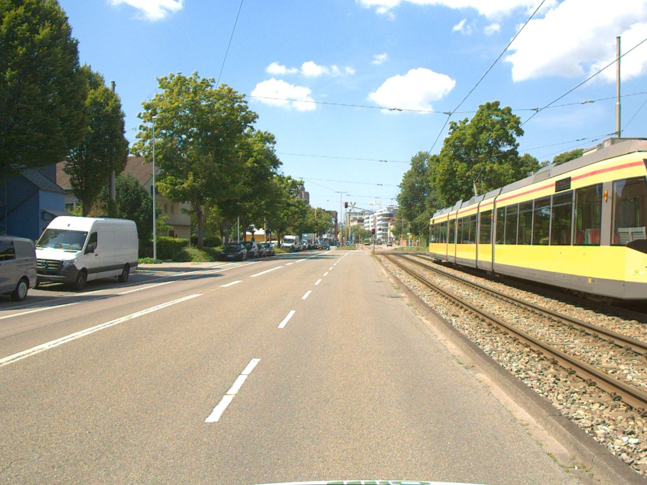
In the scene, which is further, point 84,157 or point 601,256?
point 84,157

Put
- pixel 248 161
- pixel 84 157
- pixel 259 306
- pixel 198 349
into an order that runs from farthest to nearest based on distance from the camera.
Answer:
pixel 248 161 > pixel 84 157 > pixel 259 306 > pixel 198 349

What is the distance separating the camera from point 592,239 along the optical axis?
1405cm

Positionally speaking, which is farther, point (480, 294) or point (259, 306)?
point (480, 294)

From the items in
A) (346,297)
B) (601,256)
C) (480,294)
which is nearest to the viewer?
(601,256)

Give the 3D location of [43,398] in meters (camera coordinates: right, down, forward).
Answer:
(-2.68, 1.42, 6.34)

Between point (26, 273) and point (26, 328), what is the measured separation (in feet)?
32.0

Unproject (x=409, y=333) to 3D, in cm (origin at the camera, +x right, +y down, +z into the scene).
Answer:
(149, 149, 1122)

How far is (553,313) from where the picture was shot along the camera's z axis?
44.6ft

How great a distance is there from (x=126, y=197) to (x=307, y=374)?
144 ft

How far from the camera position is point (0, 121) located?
27099mm

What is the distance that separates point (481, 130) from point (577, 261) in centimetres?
6405

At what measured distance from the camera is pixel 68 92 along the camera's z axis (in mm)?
28220

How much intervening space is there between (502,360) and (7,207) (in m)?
30.6

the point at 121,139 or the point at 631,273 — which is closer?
the point at 631,273

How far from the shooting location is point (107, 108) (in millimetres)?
38051

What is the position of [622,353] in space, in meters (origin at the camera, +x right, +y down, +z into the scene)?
(4.25, 1.51, 9.19)

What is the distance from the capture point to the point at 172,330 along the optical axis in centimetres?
1127

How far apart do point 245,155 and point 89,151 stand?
3086cm

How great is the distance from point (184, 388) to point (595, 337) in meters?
7.22

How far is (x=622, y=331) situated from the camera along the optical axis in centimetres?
1130

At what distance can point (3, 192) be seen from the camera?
33023 mm

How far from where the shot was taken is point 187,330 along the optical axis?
11.3 m
